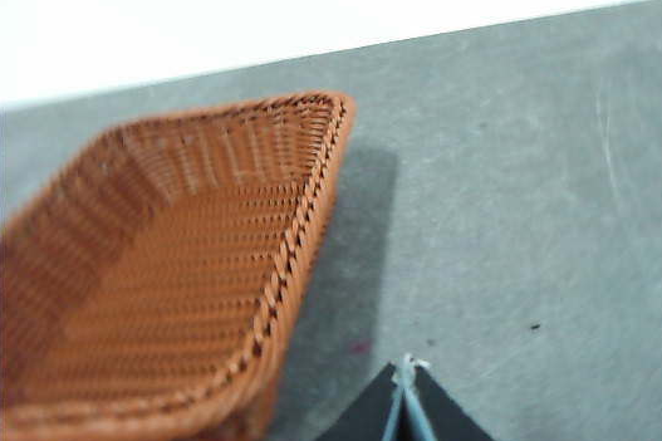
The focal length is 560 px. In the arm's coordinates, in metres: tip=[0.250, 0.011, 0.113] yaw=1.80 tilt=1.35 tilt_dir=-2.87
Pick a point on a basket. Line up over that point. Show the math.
Basket: at (162, 293)
Going straight down, the gripper lands: below the picture
Offset right in the picture: about -0.162 m
Offset up in the picture: about 0.173 m
Picture right, in the arm's axes = (cos(yaw), sin(yaw)) = (cos(1.80), sin(1.80)) = (-0.227, 0.974)
Picture up, in the arm's axes = (-sin(yaw), cos(yaw)) = (-0.974, -0.227)
Move = offset right * picture right + offset up * picture up = -0.162 * (-0.227, 0.974) + 0.173 * (-0.974, -0.227) = (-0.132, -0.197) m
Target = tip + move = (0.250, 0.011) + (-0.132, -0.197) = (0.118, -0.186) m
Length of the move = sqrt((-0.132)^2 + (-0.197)^2) = 0.237 m
Lined up already (within 0.02 m)? 0.237 >= 0.02, so no
